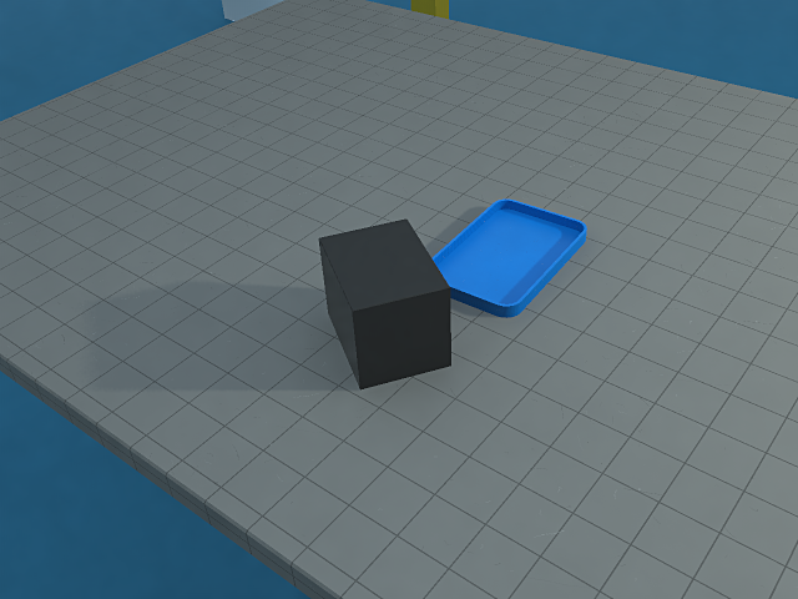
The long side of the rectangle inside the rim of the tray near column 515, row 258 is 161 mm.
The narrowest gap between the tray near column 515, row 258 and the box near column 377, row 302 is 17 mm.
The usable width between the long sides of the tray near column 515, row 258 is 103 mm.
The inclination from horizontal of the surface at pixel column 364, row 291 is 0°.
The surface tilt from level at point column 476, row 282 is 0°.
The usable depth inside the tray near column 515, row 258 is 11 mm.
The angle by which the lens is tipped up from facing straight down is 52°.
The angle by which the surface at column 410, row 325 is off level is 90°.
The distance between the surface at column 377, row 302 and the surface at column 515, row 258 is 230 mm.
